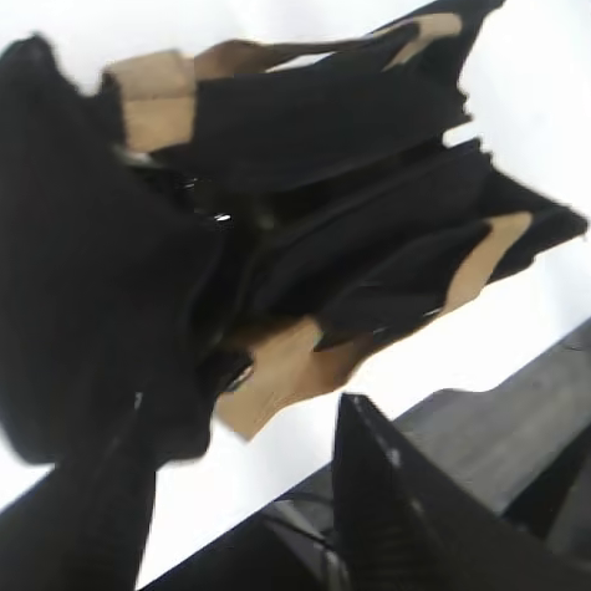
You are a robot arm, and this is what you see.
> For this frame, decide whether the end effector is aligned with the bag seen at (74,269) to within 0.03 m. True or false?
False
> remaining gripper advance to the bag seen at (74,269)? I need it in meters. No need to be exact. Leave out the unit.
0.10
